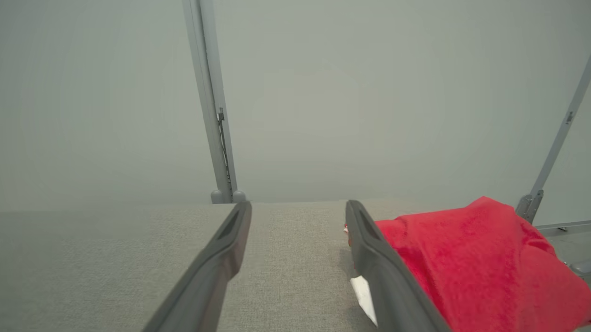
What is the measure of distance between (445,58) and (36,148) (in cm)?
124.2

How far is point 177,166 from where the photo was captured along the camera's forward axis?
739 millimetres

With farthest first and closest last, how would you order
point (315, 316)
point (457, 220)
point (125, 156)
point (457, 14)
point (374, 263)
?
1. point (125, 156)
2. point (457, 14)
3. point (457, 220)
4. point (315, 316)
5. point (374, 263)

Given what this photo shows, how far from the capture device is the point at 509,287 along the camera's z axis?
17.8 cm

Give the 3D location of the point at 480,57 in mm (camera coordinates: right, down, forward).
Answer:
(487, -286, 626)

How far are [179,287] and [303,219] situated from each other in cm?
33.4

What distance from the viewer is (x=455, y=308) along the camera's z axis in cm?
17.4

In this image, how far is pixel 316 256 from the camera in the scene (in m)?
0.30

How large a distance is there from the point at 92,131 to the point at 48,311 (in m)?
0.65

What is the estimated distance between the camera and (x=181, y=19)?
60.2 cm

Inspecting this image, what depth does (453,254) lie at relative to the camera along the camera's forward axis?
0.696ft

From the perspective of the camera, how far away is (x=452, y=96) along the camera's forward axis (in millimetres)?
660

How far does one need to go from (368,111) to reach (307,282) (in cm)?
54.3

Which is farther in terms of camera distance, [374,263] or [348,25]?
[348,25]

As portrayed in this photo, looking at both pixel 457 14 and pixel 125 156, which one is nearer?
pixel 457 14

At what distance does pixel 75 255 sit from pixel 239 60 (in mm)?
544

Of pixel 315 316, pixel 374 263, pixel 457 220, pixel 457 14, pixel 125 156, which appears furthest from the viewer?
pixel 125 156

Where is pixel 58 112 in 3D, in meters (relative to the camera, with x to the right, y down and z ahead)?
(-0.706, -0.161, 0.669)

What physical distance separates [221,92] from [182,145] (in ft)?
0.69

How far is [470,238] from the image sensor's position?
223 mm

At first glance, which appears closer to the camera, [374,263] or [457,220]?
[374,263]

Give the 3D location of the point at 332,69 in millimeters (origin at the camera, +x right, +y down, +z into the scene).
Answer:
(95, -254, 639)

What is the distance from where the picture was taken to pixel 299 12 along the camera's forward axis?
0.59 meters
